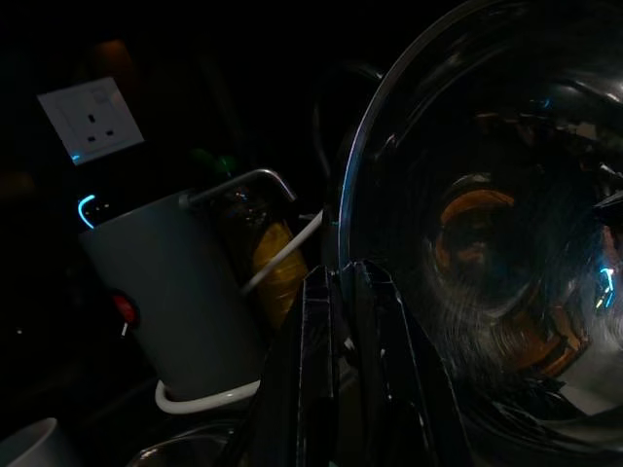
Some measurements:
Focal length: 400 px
### The steel bowl at (496,243) nearer to the lens than pixel (388,347)?
No.

### Pixel (538,396) nearer to the lens than pixel (123,105)?
Yes.

### From the camera, how far is pixel (503,179) in inches?
6.3

